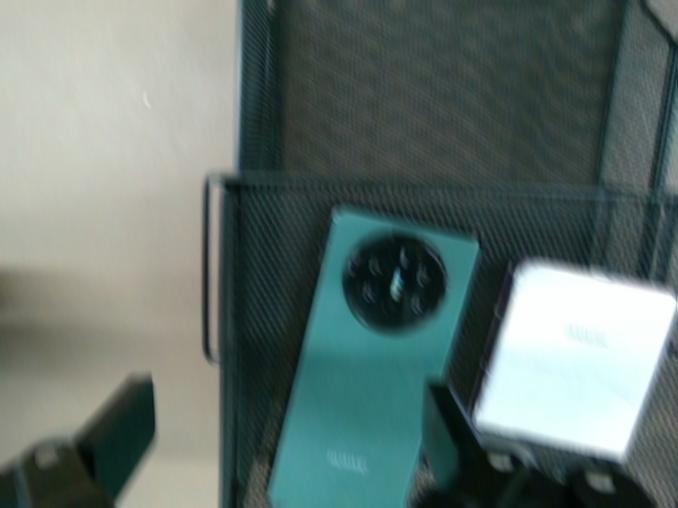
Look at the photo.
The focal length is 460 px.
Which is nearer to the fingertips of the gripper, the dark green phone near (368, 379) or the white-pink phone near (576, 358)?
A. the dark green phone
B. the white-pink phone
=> A
